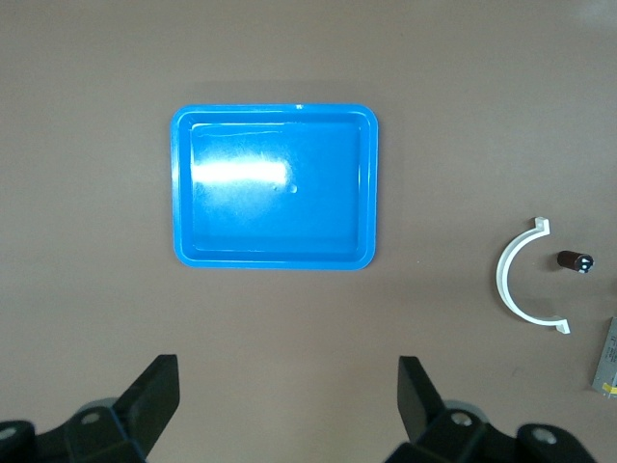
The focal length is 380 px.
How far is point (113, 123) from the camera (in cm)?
63.1
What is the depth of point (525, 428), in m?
0.10
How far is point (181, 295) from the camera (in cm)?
65.9
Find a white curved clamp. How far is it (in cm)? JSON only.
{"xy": [541, 231], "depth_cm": 60.0}
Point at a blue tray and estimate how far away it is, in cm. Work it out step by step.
Position in the image: (275, 180)
Edge pixels: (173, 187), (376, 187)
Size in the image = 376 - 173 = 203 px
Real size ~ 33.5 cm
Distance = focal length * real size / size in the image = 380 * 33.5 / 203 = 62.7 cm
